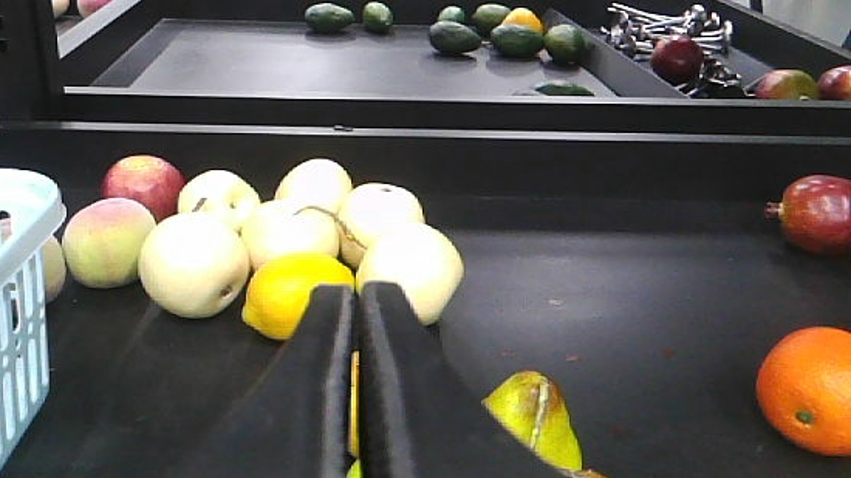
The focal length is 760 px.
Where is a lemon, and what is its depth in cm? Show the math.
Location: (279, 293)
Endpoints: (248, 323), (329, 257)
Size in pixels = √((329 − 248)² + (323 − 257)²) = 104 px
True size ≈ 7.9 cm
Depth = focal length × true size ÷ size in pixels = 760 × 7.9 ÷ 104 = 57.7 cm
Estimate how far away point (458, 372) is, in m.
0.554
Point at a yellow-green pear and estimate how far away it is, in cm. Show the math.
Location: (526, 404)
Endpoints: (505, 381), (581, 456)
Size in pixels = √((581 − 505)² + (456 − 381)²) = 107 px
True size ≈ 5.9 cm
Depth = focal length × true size ÷ size in pixels = 760 × 5.9 ÷ 107 = 41.9 cm
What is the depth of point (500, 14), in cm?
144.9
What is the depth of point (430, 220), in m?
0.780
